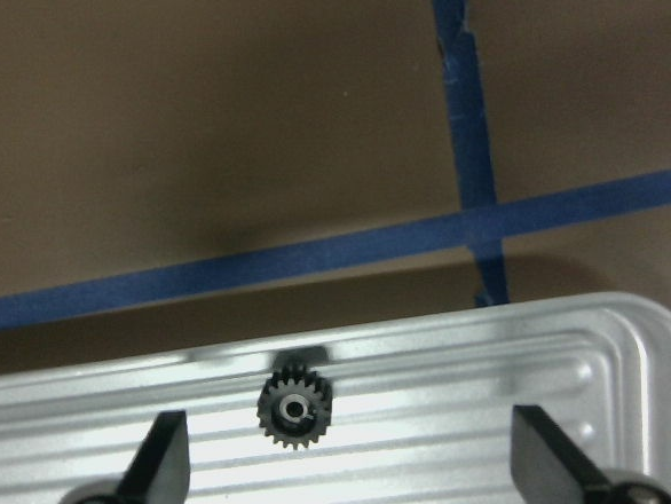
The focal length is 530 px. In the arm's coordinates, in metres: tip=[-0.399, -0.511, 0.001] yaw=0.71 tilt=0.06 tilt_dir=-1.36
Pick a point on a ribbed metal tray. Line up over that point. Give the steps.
Ribbed metal tray: pixel (454, 368)
Going straight down, the gripper lands at: (345, 413)
Error right in the image ≈ 0.033 m
Error up in the image ≈ 0.015 m
Image right, in the arm's axes = (cos(yaw), sin(yaw)) = (cos(0.71), sin(0.71)) = (0.758, 0.652)
Image up, in the arm's axes = (-sin(yaw), cos(yaw)) = (-0.652, 0.758)
Move = error right × image right + error up × image up = 0.033 × (0.758, 0.652) + 0.015 × (-0.652, 0.758) = (0.015, 0.033) m
Goal = tip + move = (-0.399, -0.511) + (0.015, 0.033) = (-0.384, -0.478) m
Length of the move = √(0.015² + 0.033²) = 0.036 m
Lined up to begin with (within 0.02 m)? 0.036 ≥ 0.02, so no
